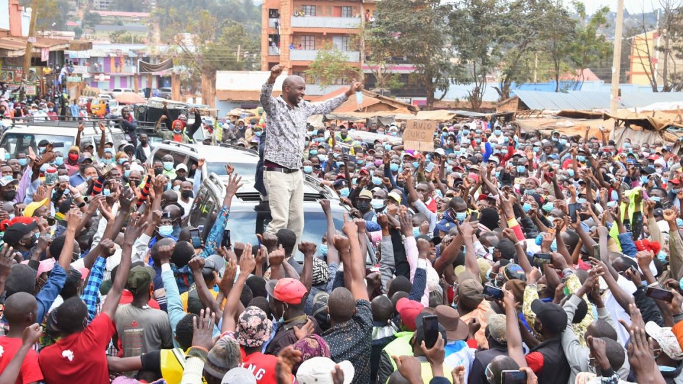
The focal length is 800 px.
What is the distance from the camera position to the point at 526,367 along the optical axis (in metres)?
4.40

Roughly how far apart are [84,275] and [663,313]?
4.14 m

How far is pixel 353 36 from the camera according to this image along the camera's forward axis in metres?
55.2

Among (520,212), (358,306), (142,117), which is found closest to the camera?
(358,306)

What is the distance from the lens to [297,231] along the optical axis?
25.1ft

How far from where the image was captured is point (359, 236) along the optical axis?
22.0 feet

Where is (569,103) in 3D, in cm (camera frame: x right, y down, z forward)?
(1029, -401, 3625)

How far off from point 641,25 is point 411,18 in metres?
18.1

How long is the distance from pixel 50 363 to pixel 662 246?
6.70m

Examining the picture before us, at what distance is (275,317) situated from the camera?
203 inches

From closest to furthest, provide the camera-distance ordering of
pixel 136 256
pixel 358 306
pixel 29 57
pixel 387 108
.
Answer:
pixel 358 306 → pixel 136 256 → pixel 29 57 → pixel 387 108

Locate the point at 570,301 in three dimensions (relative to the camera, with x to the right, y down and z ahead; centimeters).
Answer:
(146, 70, 512)

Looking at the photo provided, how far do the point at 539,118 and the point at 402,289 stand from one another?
24357 millimetres

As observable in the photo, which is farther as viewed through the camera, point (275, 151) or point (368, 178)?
point (368, 178)

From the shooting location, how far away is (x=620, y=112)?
83.6 ft

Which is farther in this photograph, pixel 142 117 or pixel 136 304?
pixel 142 117

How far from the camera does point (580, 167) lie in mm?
15555

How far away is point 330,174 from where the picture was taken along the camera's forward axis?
44.1 feet

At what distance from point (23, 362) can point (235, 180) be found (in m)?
3.25

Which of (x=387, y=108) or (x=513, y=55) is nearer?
(x=387, y=108)

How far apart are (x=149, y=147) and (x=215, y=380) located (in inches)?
524

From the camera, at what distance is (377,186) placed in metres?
11.4

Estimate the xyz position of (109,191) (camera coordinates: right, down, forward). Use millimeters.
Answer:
(-2877, -8, 9938)
